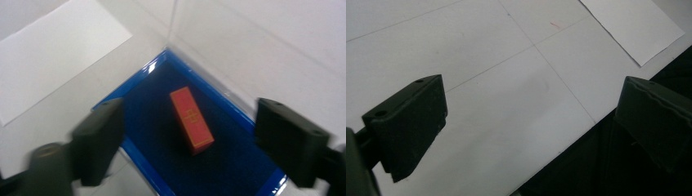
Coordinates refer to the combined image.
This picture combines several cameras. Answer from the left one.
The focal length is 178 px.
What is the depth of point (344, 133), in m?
0.137
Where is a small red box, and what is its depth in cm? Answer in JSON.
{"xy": [192, 120], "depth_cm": 9.1}
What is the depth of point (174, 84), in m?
0.148
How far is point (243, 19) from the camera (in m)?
0.187
